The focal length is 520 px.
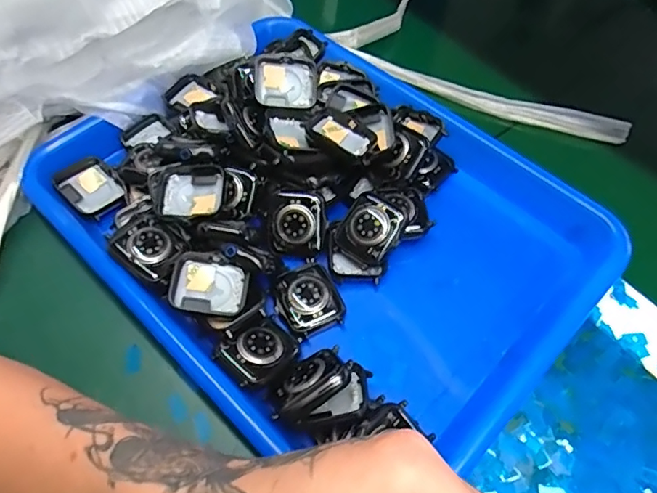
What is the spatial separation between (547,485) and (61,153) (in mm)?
365

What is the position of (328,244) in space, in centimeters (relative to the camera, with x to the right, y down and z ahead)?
(0.0, -0.1, 33.1)

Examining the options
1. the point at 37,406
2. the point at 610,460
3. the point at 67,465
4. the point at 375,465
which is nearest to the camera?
the point at 375,465

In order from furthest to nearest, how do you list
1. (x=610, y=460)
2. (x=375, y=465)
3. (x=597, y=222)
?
(x=597, y=222), (x=610, y=460), (x=375, y=465)

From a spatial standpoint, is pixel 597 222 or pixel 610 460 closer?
pixel 610 460

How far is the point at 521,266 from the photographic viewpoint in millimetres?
336

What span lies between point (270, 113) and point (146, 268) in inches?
5.08

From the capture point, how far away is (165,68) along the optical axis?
14.94 inches

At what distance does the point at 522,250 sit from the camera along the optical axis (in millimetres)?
342

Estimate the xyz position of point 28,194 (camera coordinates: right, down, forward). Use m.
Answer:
(-0.199, -0.035, 0.345)

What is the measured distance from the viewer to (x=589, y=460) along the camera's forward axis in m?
0.276

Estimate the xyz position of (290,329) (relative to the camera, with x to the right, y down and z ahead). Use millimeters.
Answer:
(-23, 49, 307)

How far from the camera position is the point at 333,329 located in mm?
313

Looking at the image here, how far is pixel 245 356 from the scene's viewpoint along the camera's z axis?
0.282 meters

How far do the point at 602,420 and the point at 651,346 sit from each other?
0.060 meters

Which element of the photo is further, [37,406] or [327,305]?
[327,305]

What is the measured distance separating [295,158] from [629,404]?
24.0 cm

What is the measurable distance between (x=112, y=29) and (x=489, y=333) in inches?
12.14

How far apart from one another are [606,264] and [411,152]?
0.135 meters

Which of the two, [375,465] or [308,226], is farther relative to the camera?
[308,226]

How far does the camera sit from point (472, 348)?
30.9 centimetres

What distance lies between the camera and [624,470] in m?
0.273

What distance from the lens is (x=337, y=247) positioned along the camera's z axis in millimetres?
333
